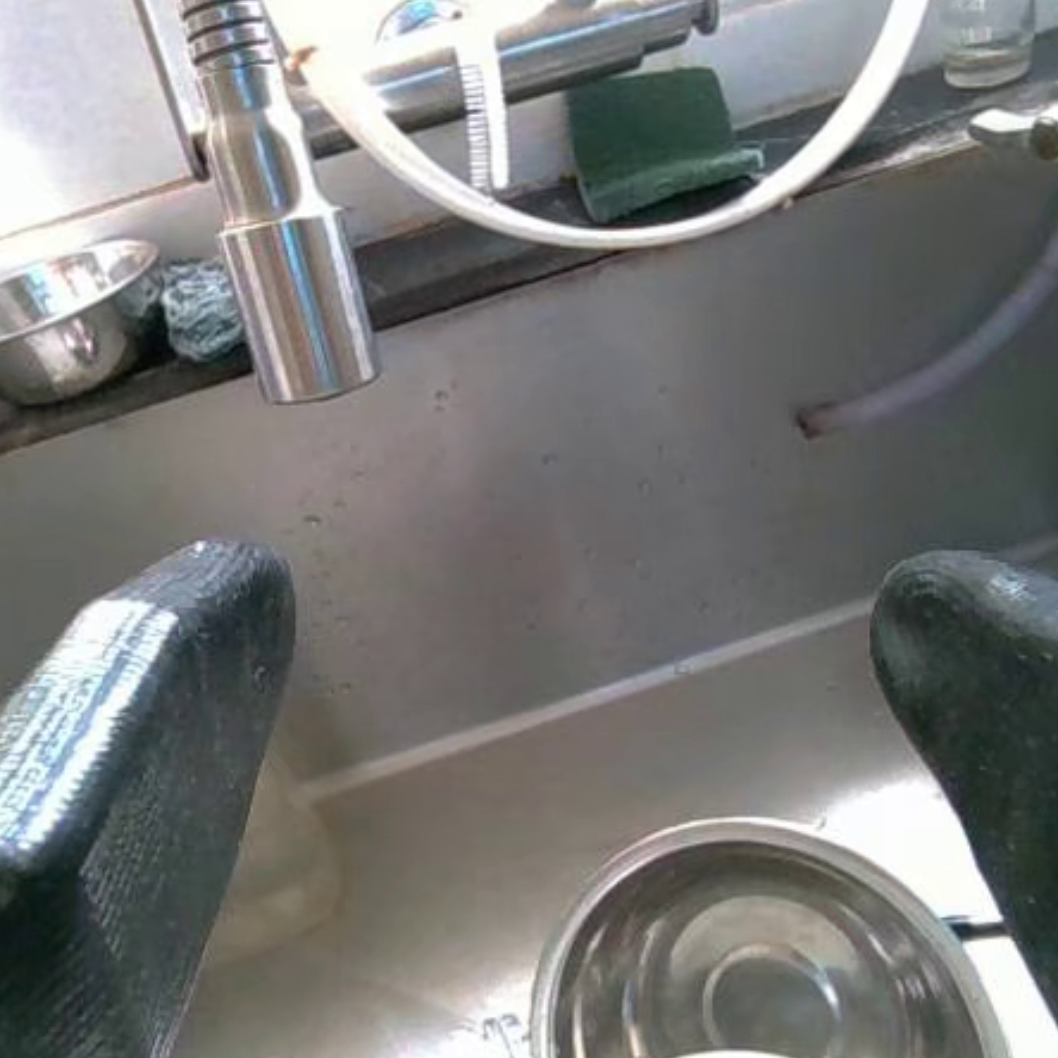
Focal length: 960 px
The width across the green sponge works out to 0.06 meters.
